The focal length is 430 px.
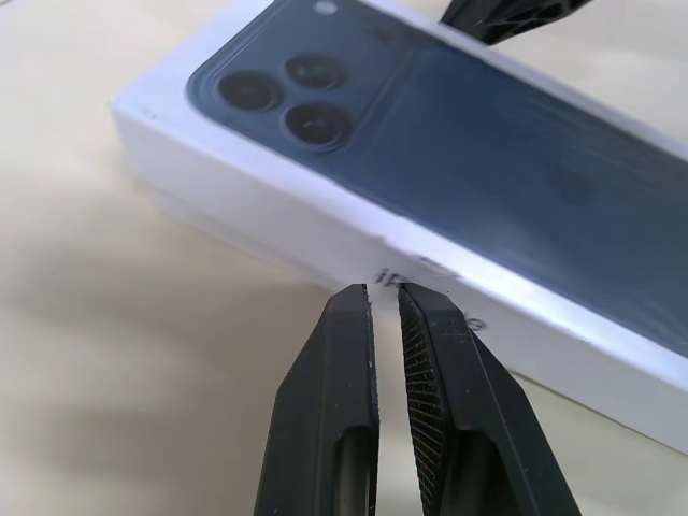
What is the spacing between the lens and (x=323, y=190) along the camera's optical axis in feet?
0.296

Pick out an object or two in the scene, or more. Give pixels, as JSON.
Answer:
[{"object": "lid", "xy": [430, 162]}, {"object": "white box", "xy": [215, 221]}]

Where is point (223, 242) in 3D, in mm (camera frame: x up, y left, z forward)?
(5, 33, 117)

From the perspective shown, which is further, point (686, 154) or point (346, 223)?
point (686, 154)

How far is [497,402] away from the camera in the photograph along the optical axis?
0.061 metres

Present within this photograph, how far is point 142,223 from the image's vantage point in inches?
4.66

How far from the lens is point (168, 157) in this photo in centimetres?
9.6

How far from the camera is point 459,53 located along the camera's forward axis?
0.135 m

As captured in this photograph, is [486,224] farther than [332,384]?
Yes

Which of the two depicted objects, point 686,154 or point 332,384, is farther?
point 686,154

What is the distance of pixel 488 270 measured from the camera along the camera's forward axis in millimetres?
91

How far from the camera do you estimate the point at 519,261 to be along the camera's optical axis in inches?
3.71

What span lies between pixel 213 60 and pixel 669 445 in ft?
0.513

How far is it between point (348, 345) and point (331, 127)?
5.6 centimetres

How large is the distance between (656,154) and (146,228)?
15.8cm

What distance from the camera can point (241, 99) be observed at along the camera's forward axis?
3.89 inches

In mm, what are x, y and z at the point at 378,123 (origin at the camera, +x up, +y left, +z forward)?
(34, -9, 106)

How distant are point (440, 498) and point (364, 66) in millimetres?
104
